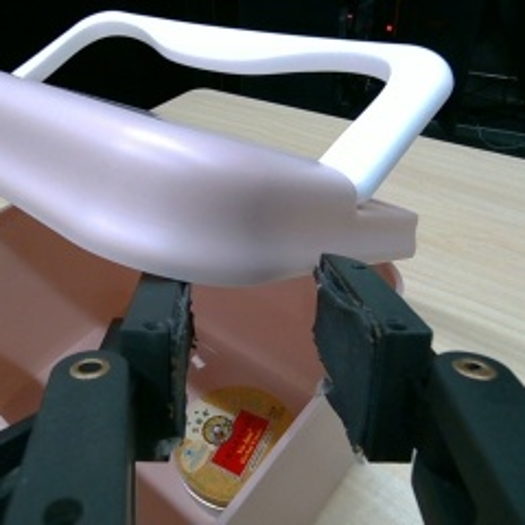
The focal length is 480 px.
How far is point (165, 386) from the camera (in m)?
0.072
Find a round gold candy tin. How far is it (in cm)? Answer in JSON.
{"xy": [239, 421], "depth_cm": 27.0}
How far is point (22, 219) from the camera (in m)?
0.286
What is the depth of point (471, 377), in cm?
6.6
